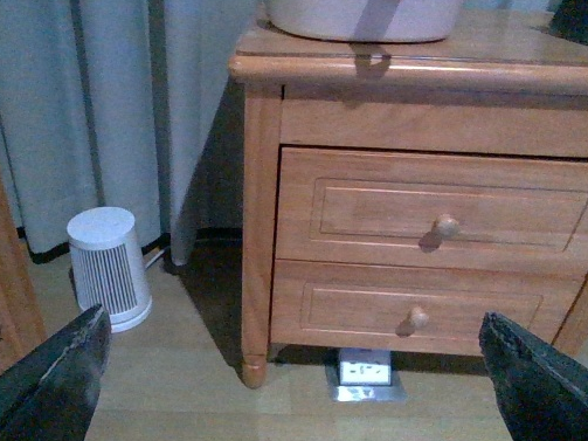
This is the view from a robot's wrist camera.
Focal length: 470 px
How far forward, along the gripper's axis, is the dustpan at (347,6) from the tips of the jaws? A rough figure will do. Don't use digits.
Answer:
seventeen inches
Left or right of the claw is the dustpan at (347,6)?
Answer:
right
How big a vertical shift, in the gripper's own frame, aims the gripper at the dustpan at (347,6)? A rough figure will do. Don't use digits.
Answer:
up: one inch
